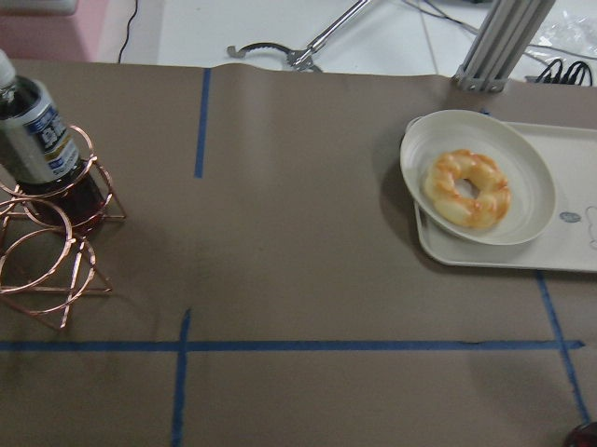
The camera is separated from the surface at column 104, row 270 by 18.3 inches.
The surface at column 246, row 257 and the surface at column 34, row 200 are 8.3 inches apart.
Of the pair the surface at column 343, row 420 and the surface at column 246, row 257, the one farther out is the surface at column 246, row 257.
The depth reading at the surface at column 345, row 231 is 20.0 inches.
